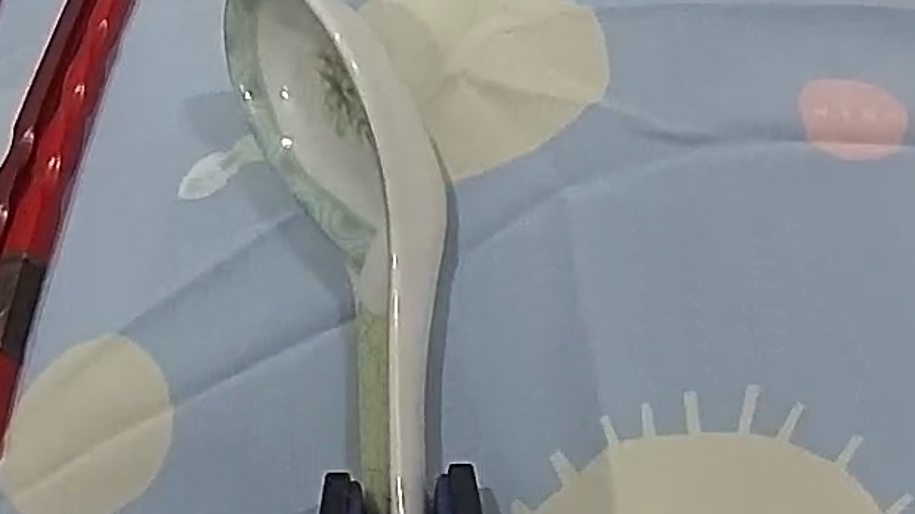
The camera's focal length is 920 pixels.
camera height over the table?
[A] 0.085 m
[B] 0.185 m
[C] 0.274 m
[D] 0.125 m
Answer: D
